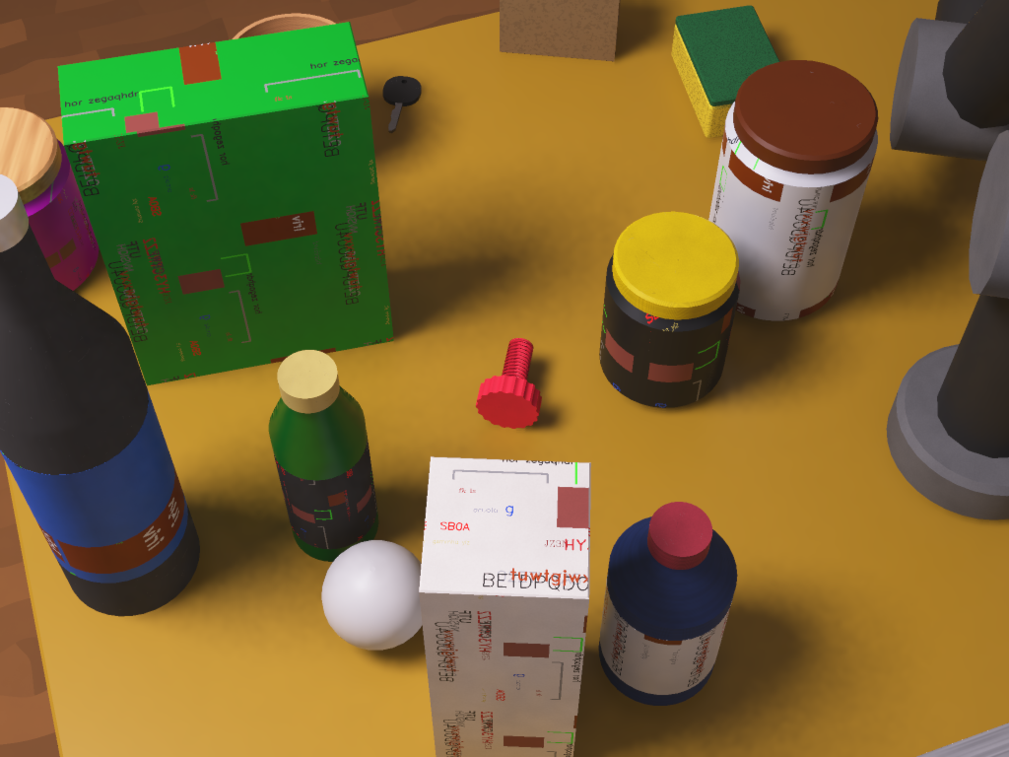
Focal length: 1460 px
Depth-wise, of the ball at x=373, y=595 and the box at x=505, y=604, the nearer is the box.
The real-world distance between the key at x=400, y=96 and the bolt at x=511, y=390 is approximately 29.6 cm.
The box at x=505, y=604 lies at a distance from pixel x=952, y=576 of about 33.1 cm.
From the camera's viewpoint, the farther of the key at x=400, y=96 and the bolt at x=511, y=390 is the key.
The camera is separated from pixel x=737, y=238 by 88.6 cm.
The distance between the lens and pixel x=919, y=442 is 84.2 cm.
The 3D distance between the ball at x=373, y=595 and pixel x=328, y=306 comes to 20.3 cm.
